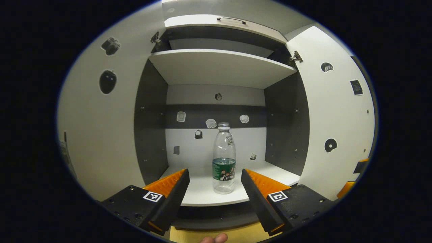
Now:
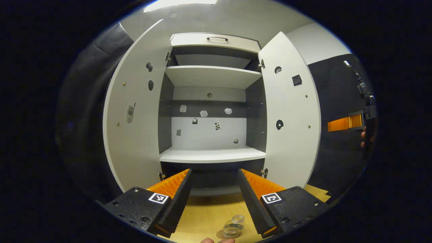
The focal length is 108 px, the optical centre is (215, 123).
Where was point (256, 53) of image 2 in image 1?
[284, 43]
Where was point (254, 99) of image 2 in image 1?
[282, 104]
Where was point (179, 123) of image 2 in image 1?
[176, 137]
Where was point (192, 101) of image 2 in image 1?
[194, 105]
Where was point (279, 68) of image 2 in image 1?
[329, 65]
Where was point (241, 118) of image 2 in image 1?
[259, 128]
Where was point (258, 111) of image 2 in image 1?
[289, 120]
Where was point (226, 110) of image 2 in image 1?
[241, 117]
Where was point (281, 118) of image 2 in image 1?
[334, 137]
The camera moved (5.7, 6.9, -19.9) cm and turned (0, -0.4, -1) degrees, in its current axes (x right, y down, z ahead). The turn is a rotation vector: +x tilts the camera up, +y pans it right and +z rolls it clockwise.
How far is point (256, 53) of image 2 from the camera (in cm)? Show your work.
Same point in image 1: (284, 43)
Lens distortion: too large to triangulate
Estimated depth ≈ 44.2 cm
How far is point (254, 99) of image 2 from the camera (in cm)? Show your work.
Same point in image 1: (282, 104)
Lens distortion: too large to triangulate
Estimated depth ≈ 57.8 cm
